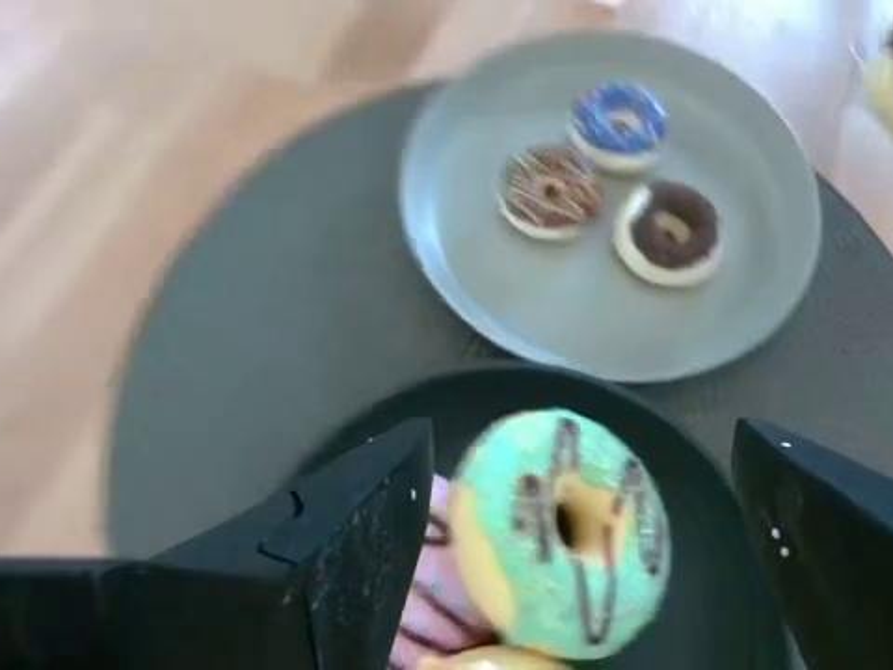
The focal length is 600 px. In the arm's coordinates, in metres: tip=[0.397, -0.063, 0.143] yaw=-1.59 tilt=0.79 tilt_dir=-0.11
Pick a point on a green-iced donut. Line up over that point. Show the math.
Green-iced donut: at (562, 531)
Going straight down, the gripper lands at: (519, 521)
Gap right in the image ≈ 0.015 m
Gap up in the image ≈ -0.002 m
Image right, in the arm's axes = (cos(yaw), sin(yaw)) = (cos(-1.59), sin(-1.59)) = (-0.019, -1.000)
Image up, in the arm's axes = (-sin(yaw), cos(yaw)) = (1.000, -0.019)
Move = gap right × image right + gap up × image up = 0.015 × (-0.019, -1.000) + (-0.002) × (1.000, -0.019) = (-0.002, -0.015) m
Goal = tip + move = (0.397, -0.063) + (-0.002, -0.015) = (0.395, -0.078) m
Length of the move = √((-0.002)² + (-0.015)²) = 0.015 m
Lined up to begin with (within 0.02 m)? 0.015 < 0.02, so yes
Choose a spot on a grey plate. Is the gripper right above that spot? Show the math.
Grey plate: at (469, 280)
Going straight down, the gripper lands at: (519, 521)
Gap right in the image ≈ -0.017 m
Gap up in the image ≈ 0.117 m
Image right, in the arm's axes = (cos(yaw), sin(yaw)) = (cos(-1.59), sin(-1.59)) = (-0.019, -1.000)
Image up, in the arm's axes = (-sin(yaw), cos(yaw)) = (1.000, -0.019)
Move = gap right × image right + gap up × image up = -0.017 × (-0.019, -1.000) + 0.117 × (1.000, -0.019) = (0.117, 0.015) m
Goal = tip + move = (0.397, -0.063) + (0.117, 0.015) = (0.514, -0.048) m
Length of the move = √(0.117² + 0.015²) = 0.118 m
Lined up (within 0.02 m)? 0.118 ≥ 0.02, so no
